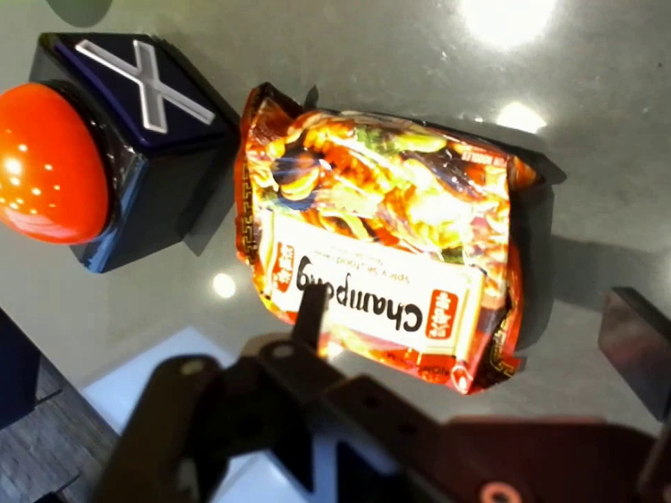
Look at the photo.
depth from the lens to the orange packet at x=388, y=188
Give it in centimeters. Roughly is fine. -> about 24cm
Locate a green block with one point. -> no green block visible
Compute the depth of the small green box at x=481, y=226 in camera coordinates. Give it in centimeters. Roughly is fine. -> not found
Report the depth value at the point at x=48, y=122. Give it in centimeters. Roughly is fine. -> about 26cm
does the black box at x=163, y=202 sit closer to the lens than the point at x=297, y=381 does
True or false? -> false
